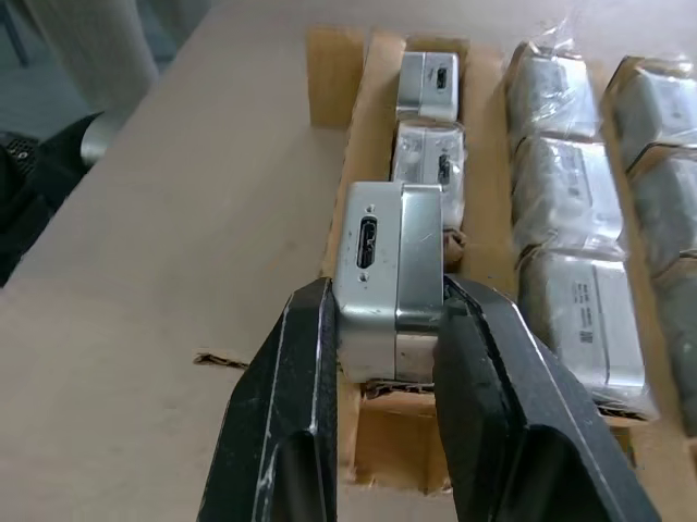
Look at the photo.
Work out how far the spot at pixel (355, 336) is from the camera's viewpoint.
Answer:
Around 91 mm
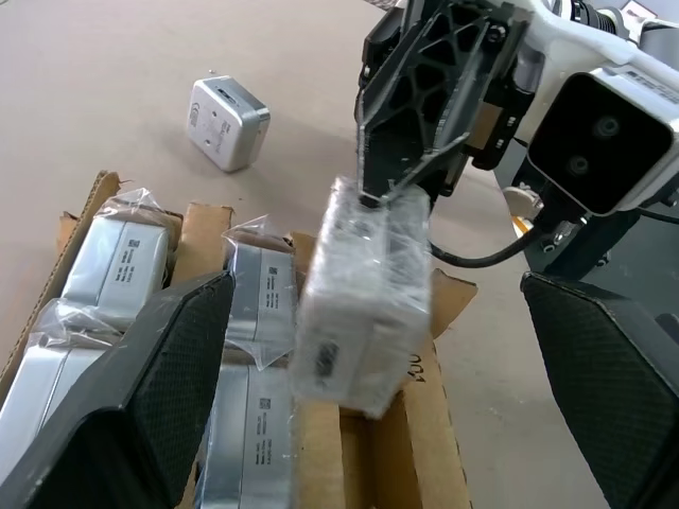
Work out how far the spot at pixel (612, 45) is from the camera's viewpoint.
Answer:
Around 131 mm
